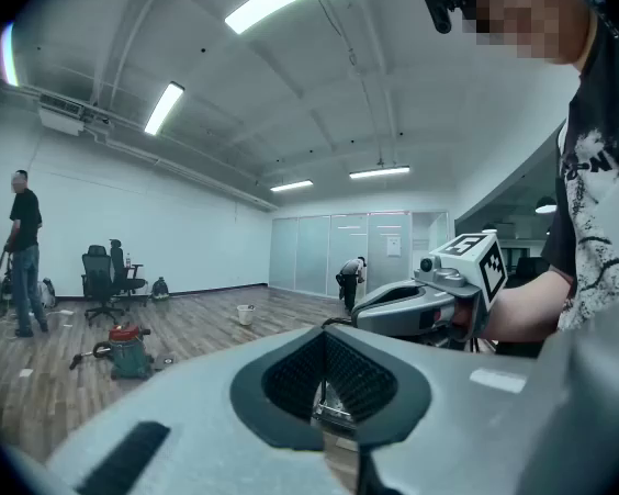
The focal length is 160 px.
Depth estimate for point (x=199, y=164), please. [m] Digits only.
3.254

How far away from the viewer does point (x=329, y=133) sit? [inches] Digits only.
123.0

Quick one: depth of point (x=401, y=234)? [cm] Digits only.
370.0

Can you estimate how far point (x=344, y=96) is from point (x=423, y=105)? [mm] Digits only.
1391

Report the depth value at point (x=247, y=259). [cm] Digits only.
505.3

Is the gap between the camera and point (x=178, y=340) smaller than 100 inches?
Yep.

